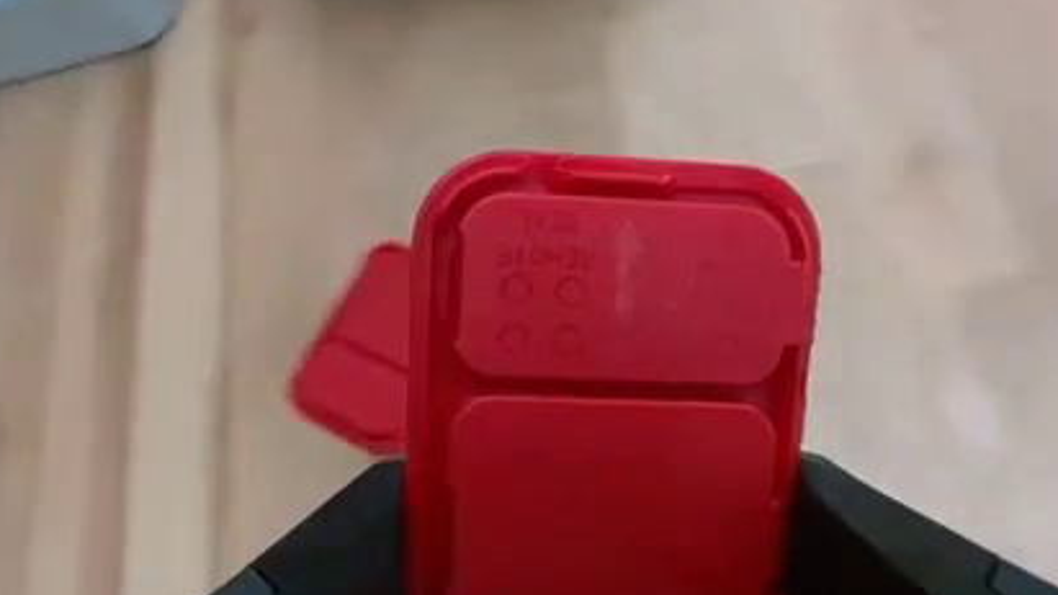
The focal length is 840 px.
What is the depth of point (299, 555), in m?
0.077
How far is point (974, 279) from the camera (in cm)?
31.1
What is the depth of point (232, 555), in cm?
33.5
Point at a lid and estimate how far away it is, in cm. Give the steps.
Pixel: (611, 310)
Edge pixels: (409, 426), (798, 436)
Size in pixels = √((798 - 409)² + (436 - 426)²) = 389 px
True size ≈ 4.5 cm
Depth = focal length × true size / size in pixels = 840 × 4.5 / 389 = 9.7 cm
